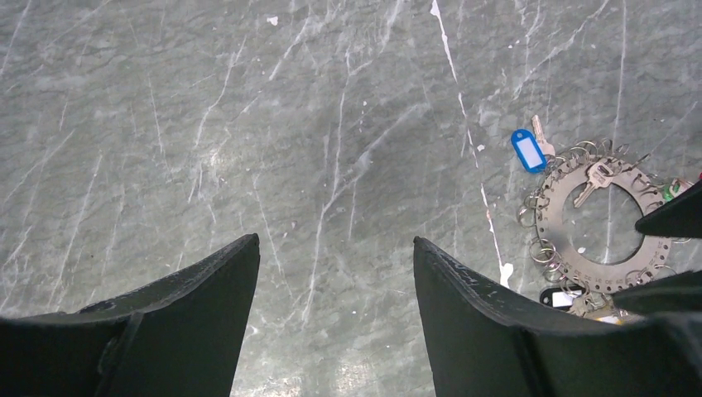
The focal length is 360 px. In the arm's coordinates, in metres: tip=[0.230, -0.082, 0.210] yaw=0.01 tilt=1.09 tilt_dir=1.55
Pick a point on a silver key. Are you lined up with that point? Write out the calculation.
Silver key: pixel (547, 148)
Spot straight below the gripper: (333, 259)
Offset right in the image ≈ 0.220 m
Offset up in the image ≈ 0.117 m
Image right, in the arm's axes = (cos(yaw), sin(yaw)) = (cos(0.01), sin(0.01)) = (1.000, 0.010)
Image up, in the arm's axes = (-sin(yaw), cos(yaw)) = (-0.010, 1.000)
Move = offset right × image right + offset up × image up = 0.220 × (1.000, 0.010) + 0.117 × (-0.010, 1.000) = (0.219, 0.119) m
Target = tip + move = (0.230, -0.082) + (0.219, 0.119) = (0.449, 0.037) m
Length of the move = √(0.219² + 0.119²) = 0.249 m
Lined up (within 0.02 m)? 0.249 ≥ 0.02, so no
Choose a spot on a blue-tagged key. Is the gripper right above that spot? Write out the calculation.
Blue-tagged key: pixel (525, 144)
Spot straight below the gripper: (333, 259)
Offset right in the image ≈ 0.194 m
Offset up in the image ≈ 0.119 m
Image right, in the arm's axes = (cos(yaw), sin(yaw)) = (cos(0.01), sin(0.01)) = (1.000, 0.010)
Image up, in the arm's axes = (-sin(yaw), cos(yaw)) = (-0.010, 1.000)
Move = offset right × image right + offset up × image up = 0.194 × (1.000, 0.010) + 0.119 × (-0.010, 1.000) = (0.193, 0.121) m
Target = tip + move = (0.230, -0.082) + (0.193, 0.121) = (0.423, 0.039) m
Length of the move = √(0.193² + 0.121²) = 0.228 m
Lined up (within 0.02 m)? 0.228 ≥ 0.02, so no
